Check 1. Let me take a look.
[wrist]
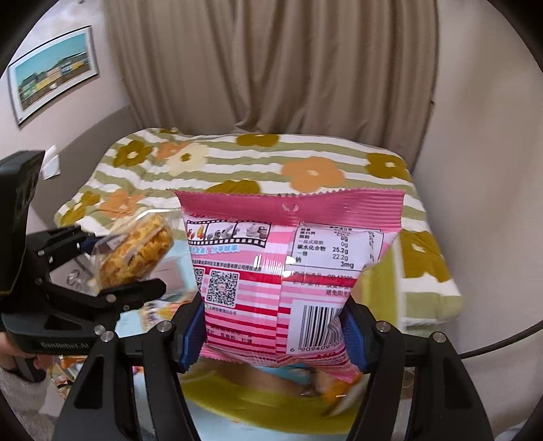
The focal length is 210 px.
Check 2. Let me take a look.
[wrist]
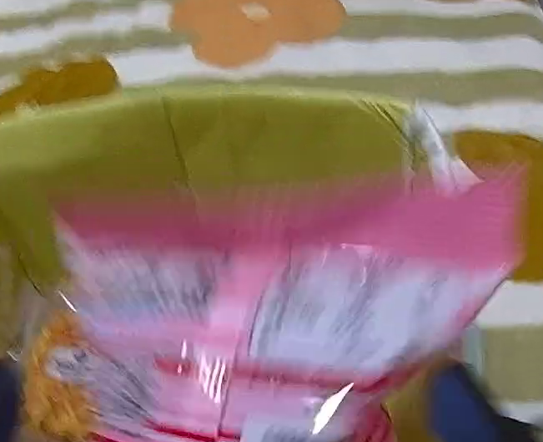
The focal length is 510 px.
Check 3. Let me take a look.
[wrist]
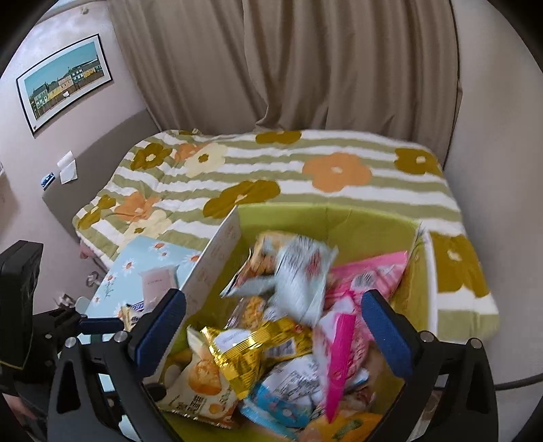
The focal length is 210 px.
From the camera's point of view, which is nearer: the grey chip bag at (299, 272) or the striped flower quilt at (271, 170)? Should be the grey chip bag.
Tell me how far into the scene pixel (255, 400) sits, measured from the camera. Roughly 15.7 centimetres from the viewpoint.
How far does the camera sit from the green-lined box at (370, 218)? Depth: 22.5 centimetres.
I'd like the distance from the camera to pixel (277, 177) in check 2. I'd estimate 25.6 centimetres.
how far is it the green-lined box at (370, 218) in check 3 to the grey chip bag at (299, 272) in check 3 ~10.7 centimetres
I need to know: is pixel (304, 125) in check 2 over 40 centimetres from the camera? No
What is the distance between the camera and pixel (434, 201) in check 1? It's roughly 77.7 centimetres from the lens.
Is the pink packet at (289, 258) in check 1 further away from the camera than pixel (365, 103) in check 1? No
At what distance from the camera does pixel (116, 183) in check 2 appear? Roughly 26.1 centimetres from the viewpoint.
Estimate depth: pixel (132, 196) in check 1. Maybe 85.9 centimetres.
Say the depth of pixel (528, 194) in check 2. The camera is 47.5 centimetres from pixel (528, 194) in check 2.
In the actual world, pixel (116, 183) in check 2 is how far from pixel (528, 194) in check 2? About 40.6 centimetres, straight-line.
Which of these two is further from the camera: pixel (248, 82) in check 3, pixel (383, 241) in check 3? Looks like pixel (248, 82) in check 3.
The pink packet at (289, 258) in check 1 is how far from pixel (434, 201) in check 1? Somewhere around 105.9 centimetres.
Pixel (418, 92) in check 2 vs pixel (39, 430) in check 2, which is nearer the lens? Pixel (39, 430) in check 2.
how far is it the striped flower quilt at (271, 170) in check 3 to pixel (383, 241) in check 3 About 67.8 centimetres apart.
